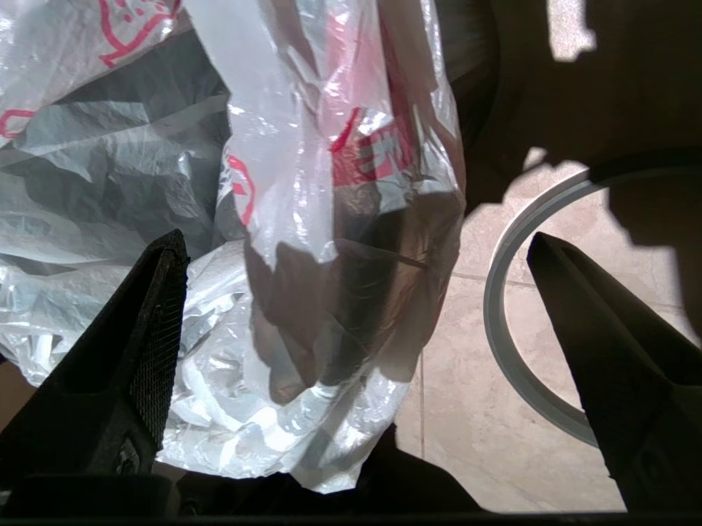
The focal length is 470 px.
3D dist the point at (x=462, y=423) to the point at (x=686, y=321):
22.7 cm
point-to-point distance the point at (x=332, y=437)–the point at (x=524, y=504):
46.9 cm
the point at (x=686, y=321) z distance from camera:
35.5 cm
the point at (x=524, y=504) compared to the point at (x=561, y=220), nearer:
the point at (x=561, y=220)
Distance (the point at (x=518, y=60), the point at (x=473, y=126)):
5.1 cm
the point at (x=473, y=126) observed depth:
34.7 cm
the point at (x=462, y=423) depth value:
49.4 cm
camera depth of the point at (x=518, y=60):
32.8 cm
